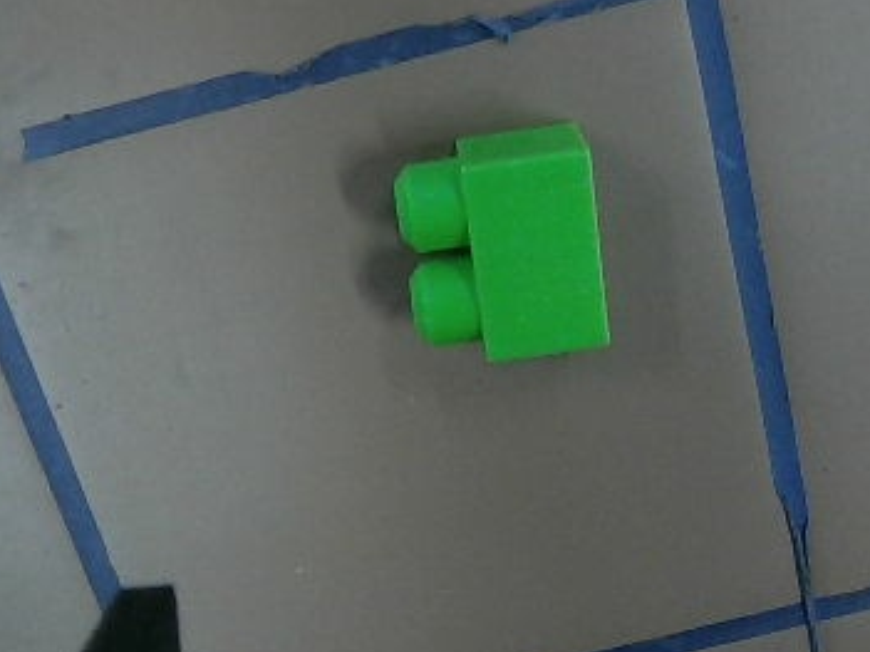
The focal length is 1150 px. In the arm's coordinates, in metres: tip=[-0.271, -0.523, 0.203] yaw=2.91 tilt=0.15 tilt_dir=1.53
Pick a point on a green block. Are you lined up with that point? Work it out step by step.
Green block: at (509, 207)
Spot straight below the gripper: (460, 232)
Offset right in the image ≈ 0.014 m
Offset up in the image ≈ 0.009 m
Image right, in the arm's axes = (cos(yaw), sin(yaw)) = (cos(2.91), sin(2.91)) = (-0.973, 0.230)
Image up, in the arm's axes = (-sin(yaw), cos(yaw)) = (-0.230, -0.973)
Move = offset right × image right + offset up × image up = 0.014 × (-0.973, 0.230) + 0.009 × (-0.230, -0.973) = (-0.016, -0.006) m
New position = tip + move = (-0.271, -0.523) + (-0.016, -0.006) = (-0.287, -0.529) m
Distance to move = √((-0.016)² + (-0.006)²) = 0.017 m
Lined up (within 0.02 m)? 0.017 < 0.02, so yes
